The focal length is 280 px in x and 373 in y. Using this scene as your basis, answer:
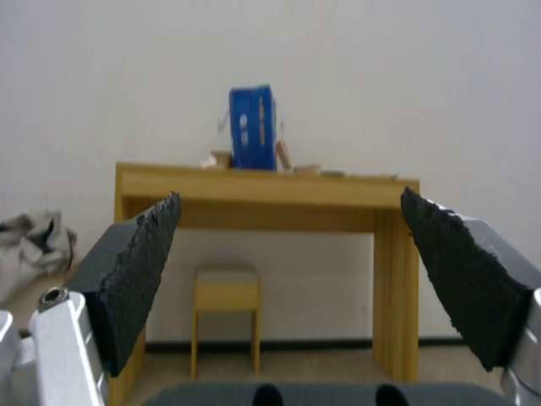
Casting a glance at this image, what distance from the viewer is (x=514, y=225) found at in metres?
1.897

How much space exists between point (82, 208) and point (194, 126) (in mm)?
733

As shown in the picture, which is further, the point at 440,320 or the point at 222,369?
the point at 440,320

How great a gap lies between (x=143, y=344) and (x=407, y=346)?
135.5 cm

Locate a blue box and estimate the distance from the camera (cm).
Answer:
(252, 136), 133.4 cm

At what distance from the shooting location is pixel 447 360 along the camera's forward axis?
162.1cm

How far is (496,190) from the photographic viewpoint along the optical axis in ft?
6.191

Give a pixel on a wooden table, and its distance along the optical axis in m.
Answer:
(264, 186), 1.262 m

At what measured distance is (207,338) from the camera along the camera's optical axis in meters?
1.575

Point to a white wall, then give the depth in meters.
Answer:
(394, 84), 1.820 meters

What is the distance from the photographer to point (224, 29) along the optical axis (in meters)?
1.698

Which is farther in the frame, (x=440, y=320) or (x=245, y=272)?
(x=440, y=320)

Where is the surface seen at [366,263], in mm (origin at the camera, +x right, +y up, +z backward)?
(604, -284, -1776)

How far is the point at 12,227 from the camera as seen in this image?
1090 mm

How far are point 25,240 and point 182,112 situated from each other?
899 mm

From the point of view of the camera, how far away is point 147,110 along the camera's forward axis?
1630 millimetres

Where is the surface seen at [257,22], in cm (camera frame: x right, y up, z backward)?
(-9.4, 86.5, -172.6)

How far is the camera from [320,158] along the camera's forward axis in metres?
1.751

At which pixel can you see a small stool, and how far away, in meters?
(227, 296), 1.374 meters

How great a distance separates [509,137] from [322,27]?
1.429 m

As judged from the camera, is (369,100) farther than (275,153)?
Yes
